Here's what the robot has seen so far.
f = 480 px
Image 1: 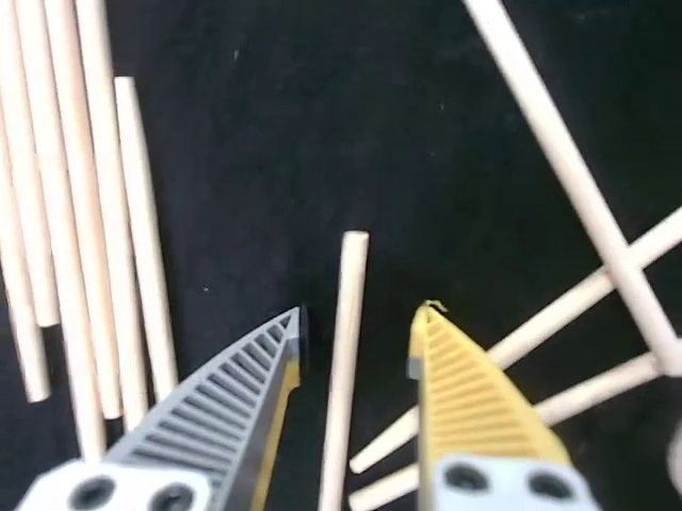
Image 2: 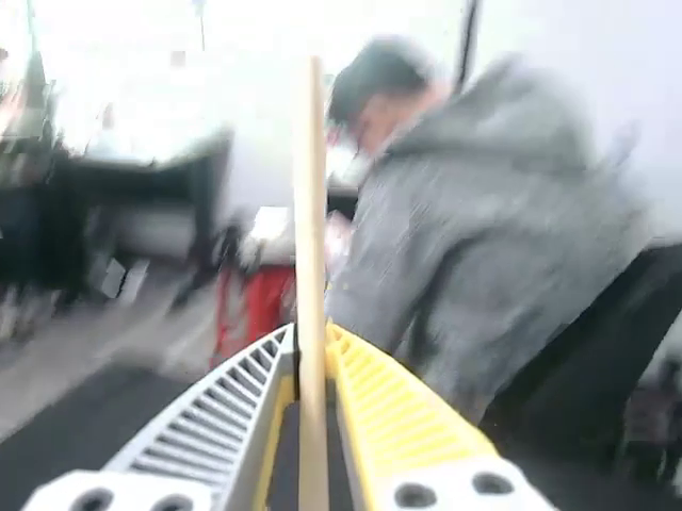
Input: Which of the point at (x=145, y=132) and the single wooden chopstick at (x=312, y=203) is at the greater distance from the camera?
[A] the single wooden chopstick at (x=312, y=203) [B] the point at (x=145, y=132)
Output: [B] the point at (x=145, y=132)
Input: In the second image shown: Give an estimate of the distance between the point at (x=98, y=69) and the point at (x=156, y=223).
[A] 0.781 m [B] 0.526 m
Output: [A] 0.781 m
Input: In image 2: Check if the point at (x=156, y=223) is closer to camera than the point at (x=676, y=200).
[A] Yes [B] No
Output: [B] No
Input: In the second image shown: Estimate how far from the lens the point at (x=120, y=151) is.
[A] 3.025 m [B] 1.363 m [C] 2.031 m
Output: [C] 2.031 m
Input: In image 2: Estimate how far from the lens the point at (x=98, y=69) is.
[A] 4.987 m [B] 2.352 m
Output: [B] 2.352 m
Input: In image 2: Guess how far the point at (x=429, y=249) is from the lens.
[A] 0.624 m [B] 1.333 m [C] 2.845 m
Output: [A] 0.624 m
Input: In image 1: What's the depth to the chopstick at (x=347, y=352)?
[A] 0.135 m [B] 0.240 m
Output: [A] 0.135 m
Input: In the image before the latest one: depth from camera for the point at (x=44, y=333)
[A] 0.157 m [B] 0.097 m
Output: [A] 0.157 m
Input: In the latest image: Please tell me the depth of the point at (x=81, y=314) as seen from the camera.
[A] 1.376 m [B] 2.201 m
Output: [B] 2.201 m
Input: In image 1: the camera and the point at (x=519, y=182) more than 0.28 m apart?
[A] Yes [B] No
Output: [B] No
